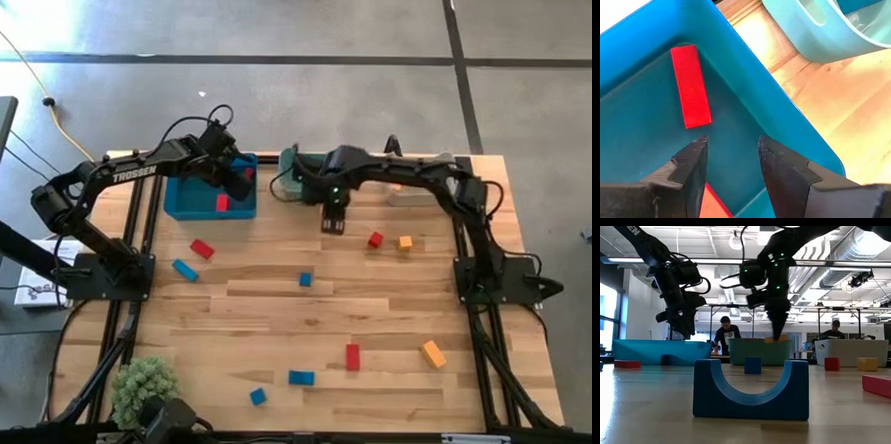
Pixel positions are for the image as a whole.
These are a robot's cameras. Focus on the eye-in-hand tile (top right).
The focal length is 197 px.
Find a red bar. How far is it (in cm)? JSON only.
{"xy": [690, 86], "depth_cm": 17.9}
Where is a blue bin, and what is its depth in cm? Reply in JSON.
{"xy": [766, 79], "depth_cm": 14.0}
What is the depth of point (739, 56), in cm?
15.2
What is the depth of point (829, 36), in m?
0.156
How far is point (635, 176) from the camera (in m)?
0.180
